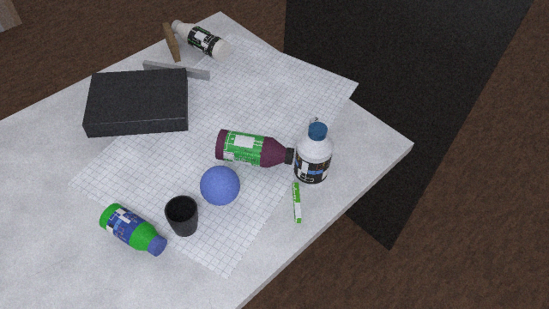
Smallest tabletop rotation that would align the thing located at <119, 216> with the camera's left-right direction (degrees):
31
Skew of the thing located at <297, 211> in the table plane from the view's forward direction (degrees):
5
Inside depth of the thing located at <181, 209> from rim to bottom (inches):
1.9
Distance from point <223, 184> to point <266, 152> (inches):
4.0
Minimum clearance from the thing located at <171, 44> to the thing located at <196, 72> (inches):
1.1
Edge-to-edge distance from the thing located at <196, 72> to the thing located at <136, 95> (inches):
0.5
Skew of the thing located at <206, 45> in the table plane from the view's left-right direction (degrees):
37
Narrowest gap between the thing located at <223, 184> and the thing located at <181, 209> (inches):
0.9
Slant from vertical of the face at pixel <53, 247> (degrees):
90
